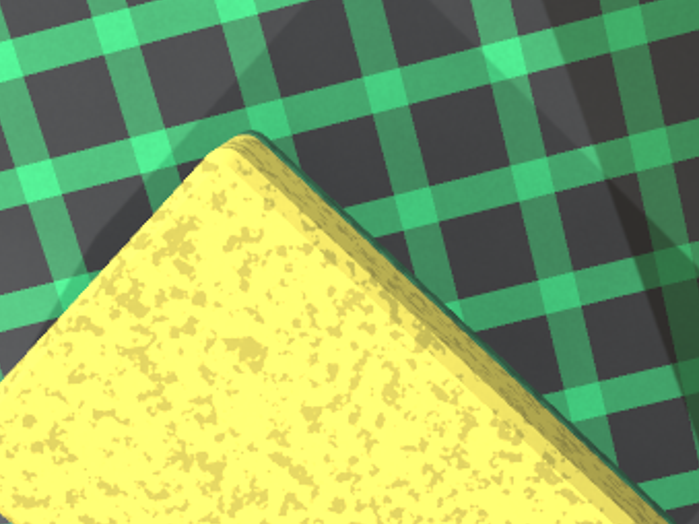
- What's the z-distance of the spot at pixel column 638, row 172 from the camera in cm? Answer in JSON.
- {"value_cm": 20.3}
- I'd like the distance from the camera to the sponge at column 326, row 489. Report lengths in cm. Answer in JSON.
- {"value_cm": 18.7}
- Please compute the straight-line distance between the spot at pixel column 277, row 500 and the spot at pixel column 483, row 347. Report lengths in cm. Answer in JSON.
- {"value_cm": 4.2}
